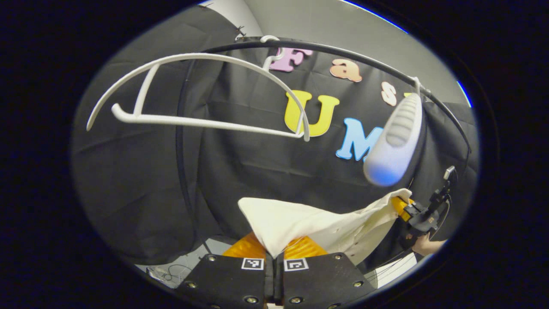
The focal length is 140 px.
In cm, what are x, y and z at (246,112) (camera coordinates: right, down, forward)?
(-18.2, -32.3, 81.8)

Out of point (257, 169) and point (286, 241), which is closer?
point (286, 241)

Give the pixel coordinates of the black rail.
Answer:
[343, 53]

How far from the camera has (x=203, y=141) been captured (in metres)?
0.845

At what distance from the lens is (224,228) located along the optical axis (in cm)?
105.2

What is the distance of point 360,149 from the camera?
0.797 meters

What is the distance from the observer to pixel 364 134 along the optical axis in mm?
788

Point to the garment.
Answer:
(309, 225)

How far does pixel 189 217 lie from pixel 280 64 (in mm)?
1481

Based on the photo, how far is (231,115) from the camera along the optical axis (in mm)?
825

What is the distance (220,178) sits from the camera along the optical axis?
2.944 ft

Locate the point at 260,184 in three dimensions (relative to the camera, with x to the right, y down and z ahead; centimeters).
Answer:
(-9.2, 20.8, 88.0)

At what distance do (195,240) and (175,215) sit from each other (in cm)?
44.2

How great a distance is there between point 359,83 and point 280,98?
0.613 m

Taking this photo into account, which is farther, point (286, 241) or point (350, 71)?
point (350, 71)

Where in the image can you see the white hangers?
(201,96)

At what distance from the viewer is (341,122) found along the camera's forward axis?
0.797 metres

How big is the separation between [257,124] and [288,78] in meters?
0.429

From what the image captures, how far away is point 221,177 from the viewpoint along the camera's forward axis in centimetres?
89.6
